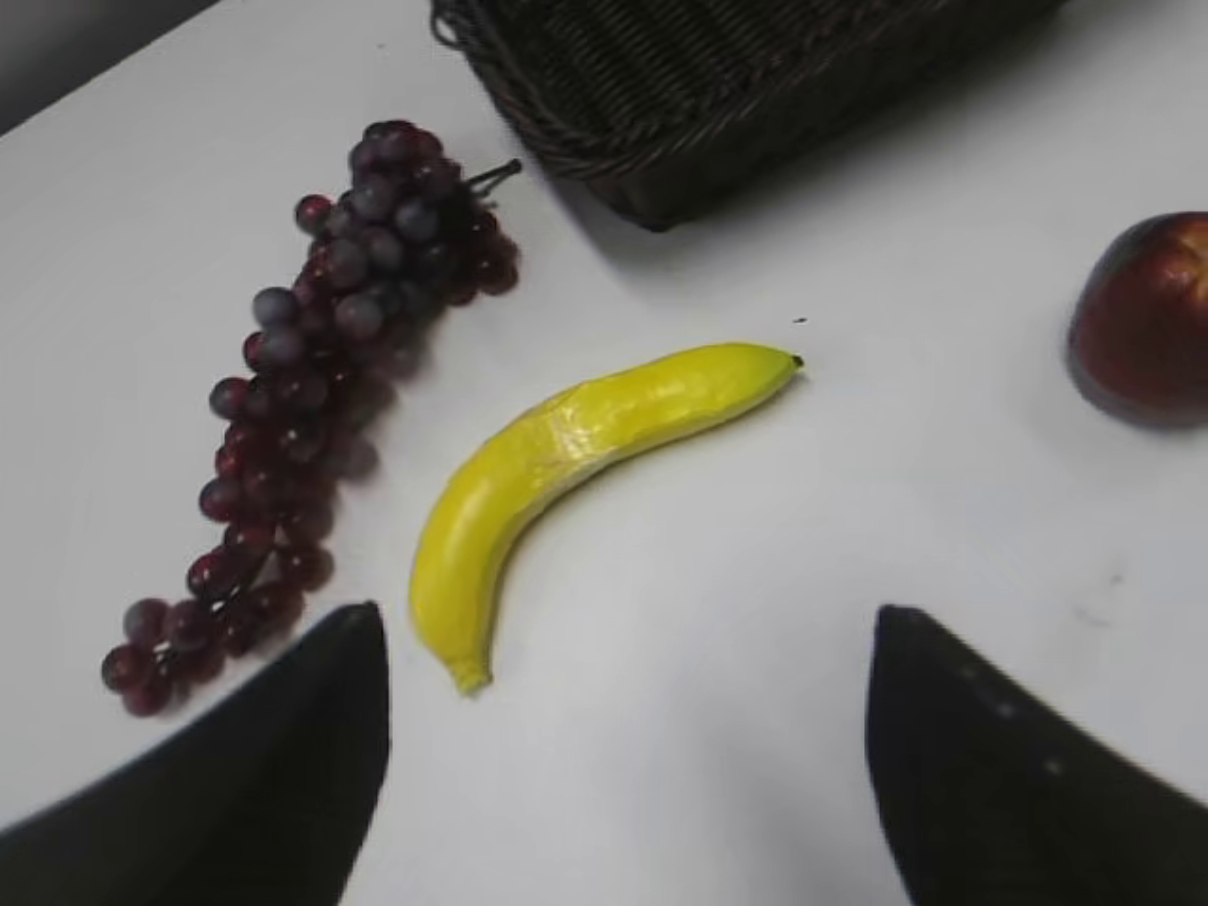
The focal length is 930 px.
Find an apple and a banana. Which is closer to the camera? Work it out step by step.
Apple: pixel (1139, 331), depth ≈ 31.8 cm
Banana: pixel (618, 416), depth ≈ 36.1 cm
Compare the depths: 31.8 < 36.1
Closer: apple
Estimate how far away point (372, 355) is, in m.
0.381
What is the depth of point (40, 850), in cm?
6.7
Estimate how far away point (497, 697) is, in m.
0.360
